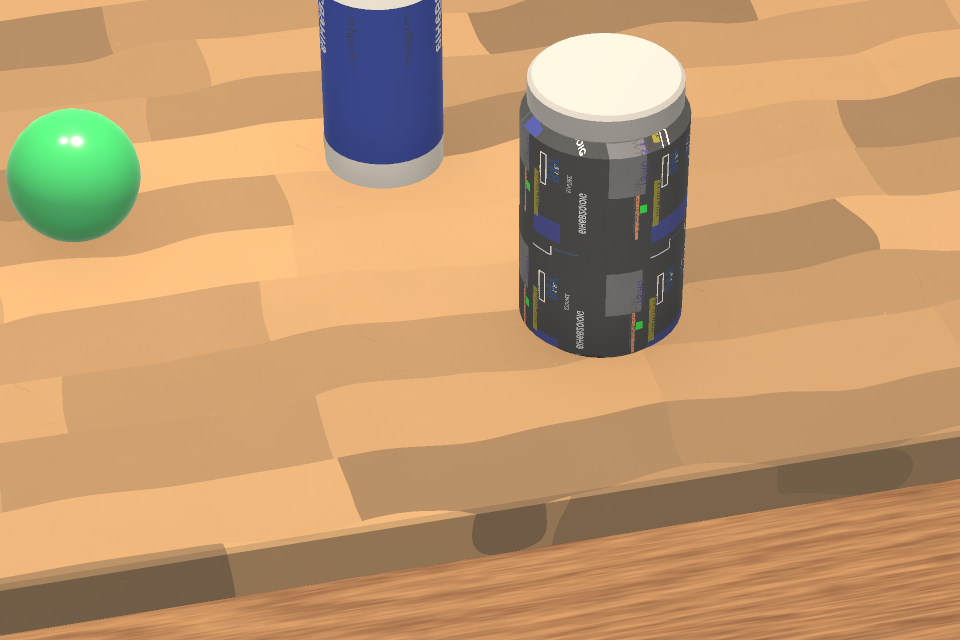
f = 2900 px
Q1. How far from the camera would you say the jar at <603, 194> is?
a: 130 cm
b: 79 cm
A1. a

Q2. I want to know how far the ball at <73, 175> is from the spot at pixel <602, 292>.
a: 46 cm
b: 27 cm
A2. b

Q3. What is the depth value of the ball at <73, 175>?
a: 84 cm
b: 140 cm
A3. b

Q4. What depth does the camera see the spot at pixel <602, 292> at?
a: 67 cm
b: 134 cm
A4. b

